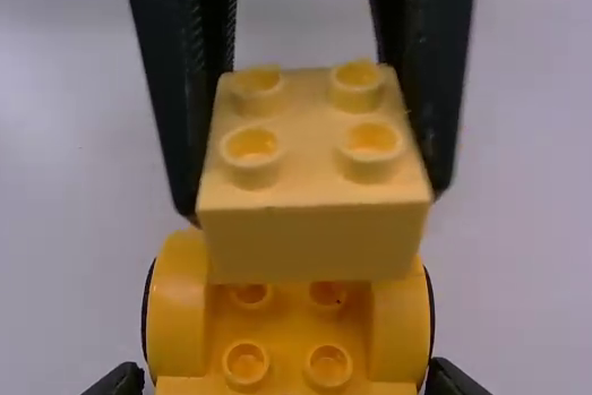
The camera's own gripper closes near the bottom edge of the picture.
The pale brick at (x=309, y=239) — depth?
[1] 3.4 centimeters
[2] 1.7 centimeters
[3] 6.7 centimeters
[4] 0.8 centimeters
3
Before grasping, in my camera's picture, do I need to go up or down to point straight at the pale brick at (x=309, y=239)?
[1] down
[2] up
2
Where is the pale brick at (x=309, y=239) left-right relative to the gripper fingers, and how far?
Right 0.3 centimeters.
